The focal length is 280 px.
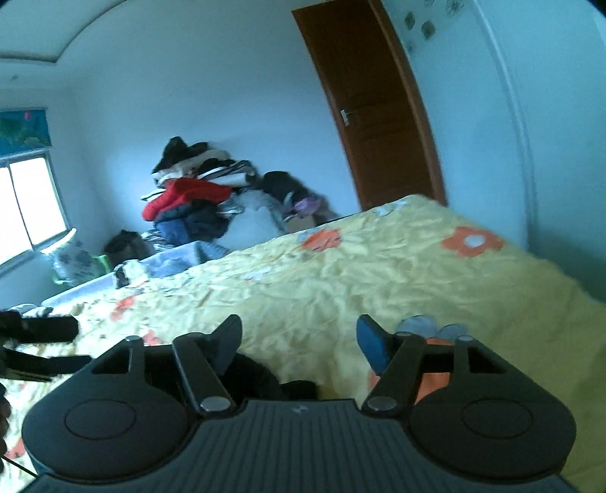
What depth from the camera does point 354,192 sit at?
2.54 metres

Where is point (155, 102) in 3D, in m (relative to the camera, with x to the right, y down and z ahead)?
(-1.472, -1.526, 2.261)

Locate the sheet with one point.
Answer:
[341,284]

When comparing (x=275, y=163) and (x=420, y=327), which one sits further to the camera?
(x=275, y=163)

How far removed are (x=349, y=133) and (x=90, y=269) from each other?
2.63 meters

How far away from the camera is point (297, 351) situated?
1.033 ft

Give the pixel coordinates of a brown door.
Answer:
[378, 113]

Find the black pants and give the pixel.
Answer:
(264, 379)

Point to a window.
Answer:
[27,204]

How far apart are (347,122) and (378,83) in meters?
0.48

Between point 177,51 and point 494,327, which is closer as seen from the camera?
point 494,327

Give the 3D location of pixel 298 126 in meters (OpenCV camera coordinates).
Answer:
(-0.034, -1.146, 2.347)

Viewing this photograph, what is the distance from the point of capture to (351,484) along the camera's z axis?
0.03 meters

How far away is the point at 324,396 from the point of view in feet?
0.78

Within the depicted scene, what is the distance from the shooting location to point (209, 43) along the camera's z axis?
2.05 m

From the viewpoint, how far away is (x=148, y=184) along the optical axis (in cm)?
256.2

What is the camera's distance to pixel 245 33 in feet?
6.63

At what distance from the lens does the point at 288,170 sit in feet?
8.13

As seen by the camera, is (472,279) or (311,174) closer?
(472,279)

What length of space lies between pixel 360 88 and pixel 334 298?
235.6cm

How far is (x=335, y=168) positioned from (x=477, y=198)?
5.361 ft
